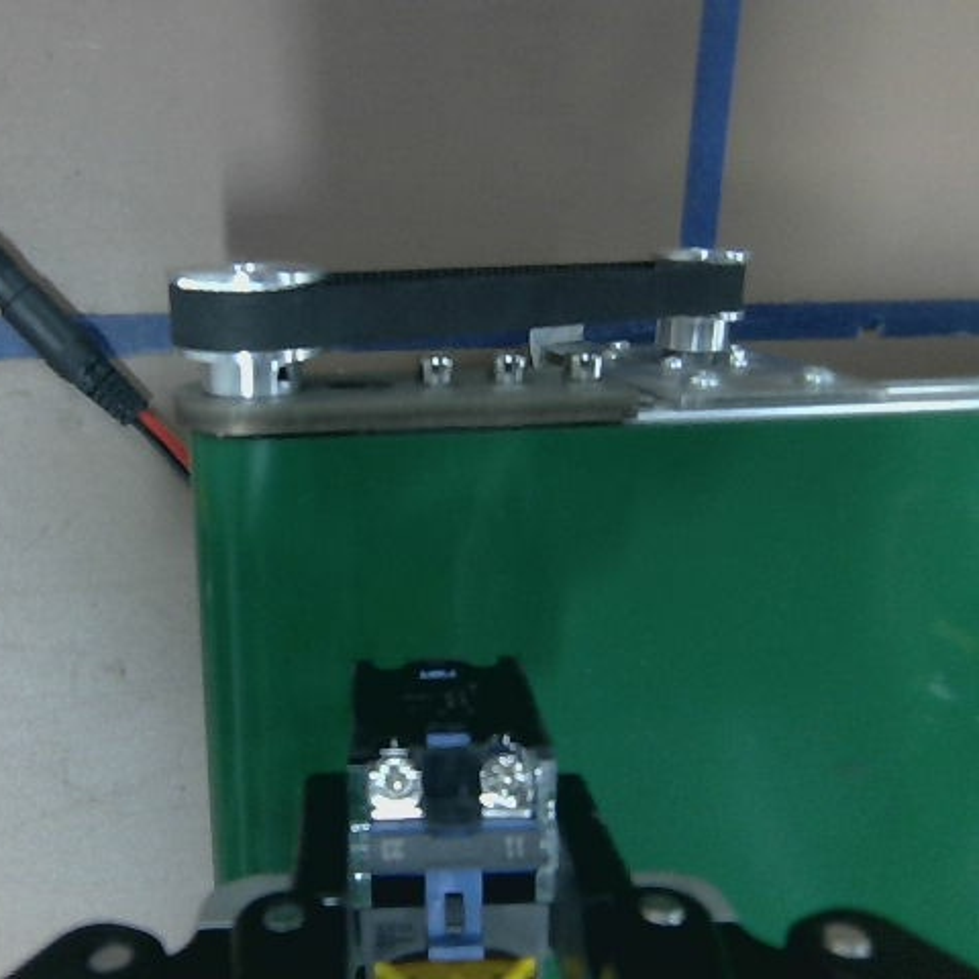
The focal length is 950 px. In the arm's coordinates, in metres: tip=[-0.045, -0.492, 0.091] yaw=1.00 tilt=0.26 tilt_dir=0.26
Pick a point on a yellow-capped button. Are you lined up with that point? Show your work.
Yellow-capped button: at (443, 784)
Going straight down, the gripper lands at: (441, 832)
Error right in the image ≈ -0.006 m
Error up in the image ≈ 0.024 m
Image right, in the arm's axes = (cos(yaw), sin(yaw)) = (cos(1.00), sin(1.00)) = (0.540, 0.841)
Image up, in the arm's axes = (-sin(yaw), cos(yaw)) = (-0.841, 0.540)
Move = error right * image right + error up * image up = -0.006 * (0.540, 0.841) + 0.024 * (-0.841, 0.540) = (-0.023, 0.008) m
New position = tip + move = (-0.045, -0.492) + (-0.023, 0.008) = (-0.068, -0.484) m
Distance to move = sqrt((-0.023)^2 + 0.008^2) = 0.024 m
Lined up (within 0.02 m)? 0.024 >= 0.02, so no
